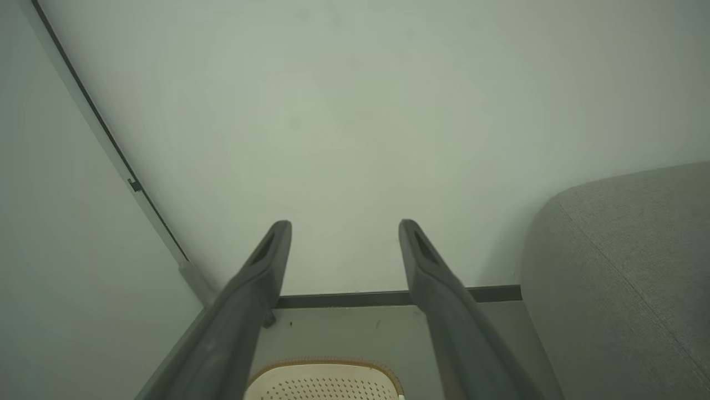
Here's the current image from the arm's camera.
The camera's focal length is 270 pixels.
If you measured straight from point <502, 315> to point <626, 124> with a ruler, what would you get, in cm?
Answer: 44.3 centimetres
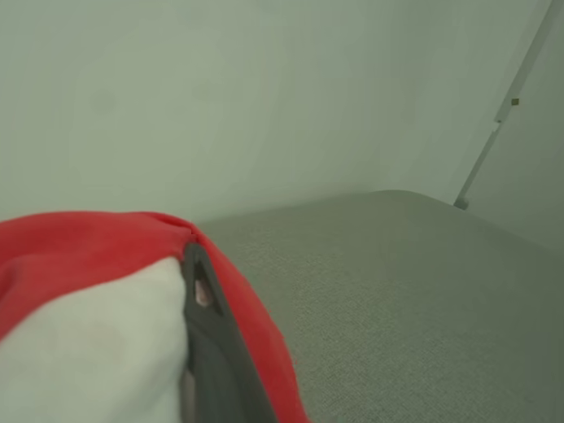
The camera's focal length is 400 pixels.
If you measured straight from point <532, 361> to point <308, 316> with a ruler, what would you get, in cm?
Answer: 21.0 centimetres
